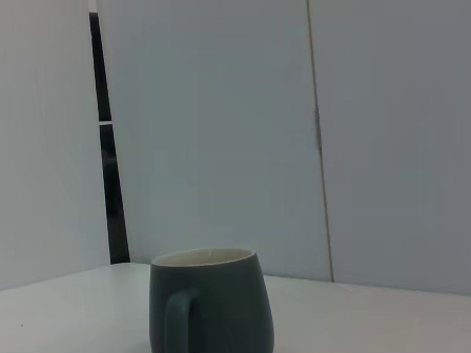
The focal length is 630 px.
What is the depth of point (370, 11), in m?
0.661
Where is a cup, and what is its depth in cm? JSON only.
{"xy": [210, 324], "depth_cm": 45.2}
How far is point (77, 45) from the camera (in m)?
0.998
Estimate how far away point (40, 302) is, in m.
0.806
